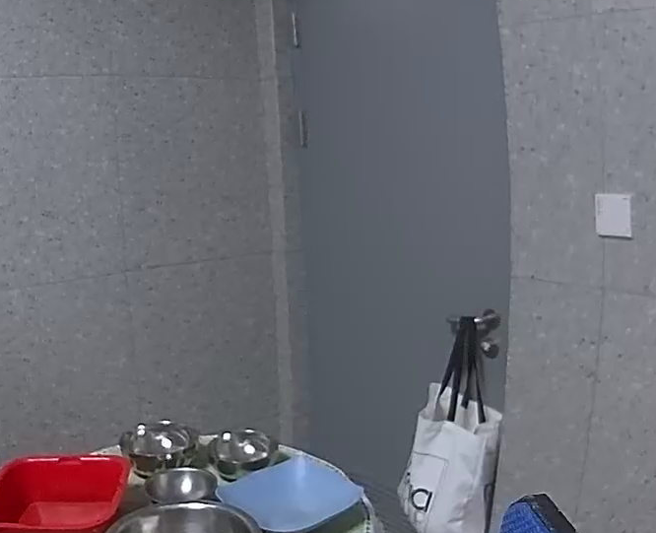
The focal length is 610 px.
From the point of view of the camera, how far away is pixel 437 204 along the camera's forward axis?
5.660 feet

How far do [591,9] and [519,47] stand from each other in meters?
0.227

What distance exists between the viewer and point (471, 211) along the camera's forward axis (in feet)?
5.358

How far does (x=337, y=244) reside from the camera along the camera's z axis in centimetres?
207.6

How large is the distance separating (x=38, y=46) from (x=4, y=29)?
0.122 meters

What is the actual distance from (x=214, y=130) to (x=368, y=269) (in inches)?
27.92

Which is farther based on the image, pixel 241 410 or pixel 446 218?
pixel 241 410

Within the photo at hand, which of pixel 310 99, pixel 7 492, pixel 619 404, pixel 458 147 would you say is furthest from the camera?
pixel 310 99

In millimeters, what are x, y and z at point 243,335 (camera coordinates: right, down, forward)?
(-312, 257, 2255)

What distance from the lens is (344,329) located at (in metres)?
2.092

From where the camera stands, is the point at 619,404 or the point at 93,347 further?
the point at 93,347

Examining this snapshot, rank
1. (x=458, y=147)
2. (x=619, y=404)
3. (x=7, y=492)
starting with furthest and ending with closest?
(x=458, y=147)
(x=619, y=404)
(x=7, y=492)

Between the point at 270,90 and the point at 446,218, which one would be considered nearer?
the point at 446,218

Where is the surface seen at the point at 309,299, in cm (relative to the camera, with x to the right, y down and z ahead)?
(-6.5, 11.8, 221.8)

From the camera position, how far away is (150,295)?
196.3cm

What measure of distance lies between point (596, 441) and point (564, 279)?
40.4cm

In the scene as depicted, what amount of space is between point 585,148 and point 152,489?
46.26 inches

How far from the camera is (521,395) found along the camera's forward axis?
1528 millimetres

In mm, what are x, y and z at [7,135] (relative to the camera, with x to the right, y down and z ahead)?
(-907, -394, 1562)

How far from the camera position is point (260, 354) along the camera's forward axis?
2.319 metres

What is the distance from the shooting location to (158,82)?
1877 millimetres

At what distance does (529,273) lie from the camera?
1.493 meters

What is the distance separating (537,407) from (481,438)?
0.210 metres
